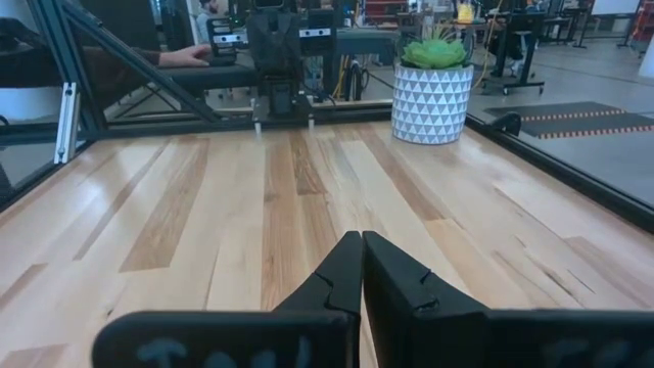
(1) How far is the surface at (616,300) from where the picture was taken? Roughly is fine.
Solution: 268 mm
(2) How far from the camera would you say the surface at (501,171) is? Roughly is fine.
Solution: 484 mm
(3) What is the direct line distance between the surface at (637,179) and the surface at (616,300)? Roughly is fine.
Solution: 2812 mm
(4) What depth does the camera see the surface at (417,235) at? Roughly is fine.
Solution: 350 mm
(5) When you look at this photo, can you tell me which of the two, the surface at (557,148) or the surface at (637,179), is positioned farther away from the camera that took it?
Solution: the surface at (557,148)
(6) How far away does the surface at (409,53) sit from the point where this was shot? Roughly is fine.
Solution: 547 mm
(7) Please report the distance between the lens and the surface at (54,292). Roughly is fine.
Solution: 286 mm
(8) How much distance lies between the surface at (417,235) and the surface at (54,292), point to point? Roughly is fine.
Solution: 341 mm
